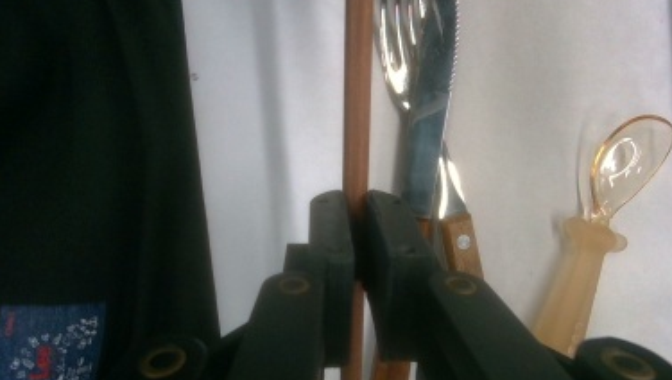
Camera distance of the amber plastic spoon @ column 622, row 160 (metres)? Number only.
0.185
Camera-to-serrated knife @ column 434, row 133 range (metres)? Number only.
0.159
Estimate the camera's range to the fork @ column 398, row 52. [metres] Number only.
0.166
How much greater is the camera distance to the surface at column 29, row 151 than to the brown chopstick @ column 357, row 88 (metres)? Number only.
0.085
